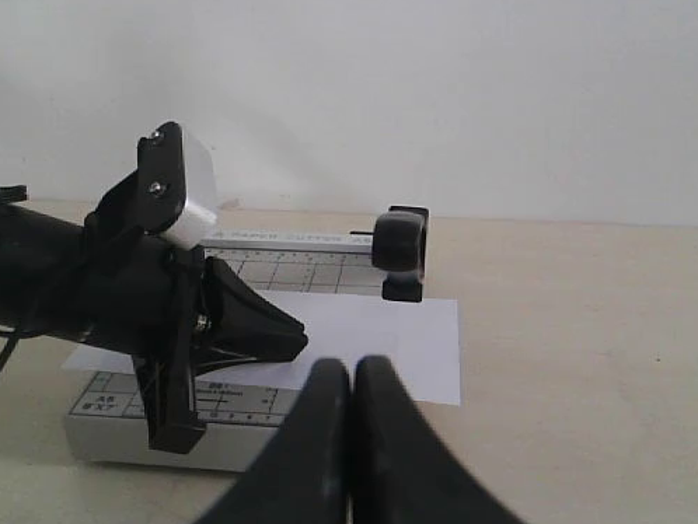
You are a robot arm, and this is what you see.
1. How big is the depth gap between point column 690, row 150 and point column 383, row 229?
37.1 centimeters
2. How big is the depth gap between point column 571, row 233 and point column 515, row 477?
26.3 centimeters
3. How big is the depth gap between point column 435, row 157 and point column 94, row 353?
22.0 centimeters
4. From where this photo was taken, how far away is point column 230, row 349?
39.2 centimeters
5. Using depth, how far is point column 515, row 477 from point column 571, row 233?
32.5 centimeters
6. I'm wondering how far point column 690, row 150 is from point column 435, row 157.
23.1 centimeters
